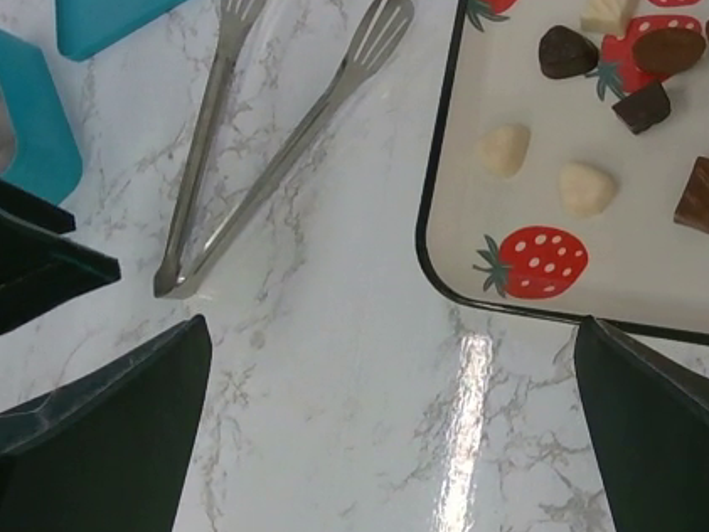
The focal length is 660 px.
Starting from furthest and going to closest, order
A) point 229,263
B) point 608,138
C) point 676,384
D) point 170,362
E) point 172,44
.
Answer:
point 172,44 → point 229,263 → point 608,138 → point 170,362 → point 676,384

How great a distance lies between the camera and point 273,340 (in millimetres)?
454

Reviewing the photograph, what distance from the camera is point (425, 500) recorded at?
38.2 centimetres

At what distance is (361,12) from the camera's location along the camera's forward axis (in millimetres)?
465

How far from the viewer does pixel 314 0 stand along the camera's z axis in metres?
0.488

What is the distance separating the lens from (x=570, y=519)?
34.1 cm

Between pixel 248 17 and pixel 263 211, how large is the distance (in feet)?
0.535

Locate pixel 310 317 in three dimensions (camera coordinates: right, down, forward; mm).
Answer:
(-28, 34, 442)

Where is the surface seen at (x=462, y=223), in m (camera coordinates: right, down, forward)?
(0.065, -0.026, 0.395)

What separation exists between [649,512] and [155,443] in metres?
0.085

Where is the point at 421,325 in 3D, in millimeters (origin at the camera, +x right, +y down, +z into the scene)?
(41, 36, 401)

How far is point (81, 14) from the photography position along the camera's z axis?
0.625m

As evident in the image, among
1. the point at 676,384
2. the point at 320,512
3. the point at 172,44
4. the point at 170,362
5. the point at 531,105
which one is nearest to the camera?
the point at 676,384

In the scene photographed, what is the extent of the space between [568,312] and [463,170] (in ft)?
0.354

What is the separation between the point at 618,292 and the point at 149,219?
0.363 m

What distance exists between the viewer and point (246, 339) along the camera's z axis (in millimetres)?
466

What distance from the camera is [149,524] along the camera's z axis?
0.117 meters

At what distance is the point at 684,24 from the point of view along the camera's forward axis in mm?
348

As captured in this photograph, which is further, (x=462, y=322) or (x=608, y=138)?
(x=462, y=322)

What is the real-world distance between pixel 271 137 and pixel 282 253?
8.9cm

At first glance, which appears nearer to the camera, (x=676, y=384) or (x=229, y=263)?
(x=676, y=384)

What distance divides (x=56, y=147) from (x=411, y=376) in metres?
0.373

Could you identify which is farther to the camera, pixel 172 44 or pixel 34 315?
pixel 172 44
